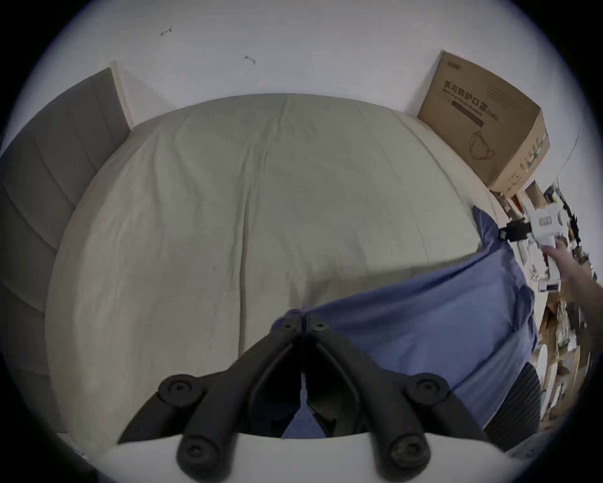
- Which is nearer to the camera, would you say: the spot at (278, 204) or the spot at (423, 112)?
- the spot at (278, 204)
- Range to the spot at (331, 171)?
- 12.0 inches
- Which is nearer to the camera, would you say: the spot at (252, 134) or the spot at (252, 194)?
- the spot at (252, 194)
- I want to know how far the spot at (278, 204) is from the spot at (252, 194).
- 1.8 inches
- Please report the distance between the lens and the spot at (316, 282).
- 7.8 inches
